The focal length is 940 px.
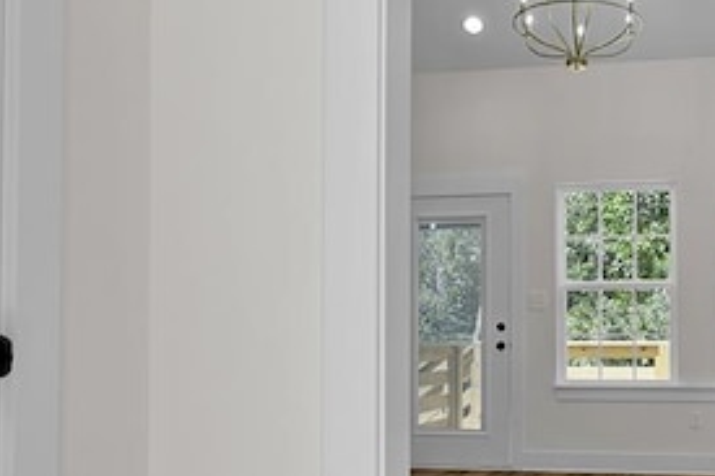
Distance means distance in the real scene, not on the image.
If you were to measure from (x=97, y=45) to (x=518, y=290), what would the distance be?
563cm

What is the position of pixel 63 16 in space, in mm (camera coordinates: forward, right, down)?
(1466, -399, -306)

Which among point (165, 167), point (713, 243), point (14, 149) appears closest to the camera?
point (14, 149)

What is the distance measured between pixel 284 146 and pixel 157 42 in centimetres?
29

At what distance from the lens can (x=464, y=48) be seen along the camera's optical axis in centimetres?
703

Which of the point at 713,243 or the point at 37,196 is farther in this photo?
the point at 713,243

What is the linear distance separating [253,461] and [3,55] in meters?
0.67

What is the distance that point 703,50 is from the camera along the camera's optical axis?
6427 mm

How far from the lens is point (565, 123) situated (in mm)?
6886

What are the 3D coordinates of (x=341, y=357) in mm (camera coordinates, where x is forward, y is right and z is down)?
(1453, -20, 183)

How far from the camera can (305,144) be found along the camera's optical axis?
153 cm

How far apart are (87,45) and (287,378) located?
0.57m

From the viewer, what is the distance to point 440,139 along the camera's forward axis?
23.9 ft

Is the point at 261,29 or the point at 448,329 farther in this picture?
the point at 448,329

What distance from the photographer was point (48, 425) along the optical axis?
1.38 meters

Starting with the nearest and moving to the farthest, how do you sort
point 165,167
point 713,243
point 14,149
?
point 14,149, point 165,167, point 713,243

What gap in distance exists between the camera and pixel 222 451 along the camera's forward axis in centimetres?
154

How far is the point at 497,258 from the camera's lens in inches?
276

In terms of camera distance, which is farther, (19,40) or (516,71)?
(516,71)

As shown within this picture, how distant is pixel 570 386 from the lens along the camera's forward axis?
22.0 ft

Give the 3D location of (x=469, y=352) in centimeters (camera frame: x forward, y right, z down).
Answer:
(711, 85, 87)

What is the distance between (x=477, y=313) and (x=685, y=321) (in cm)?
157

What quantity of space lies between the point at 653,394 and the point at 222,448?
5.49m
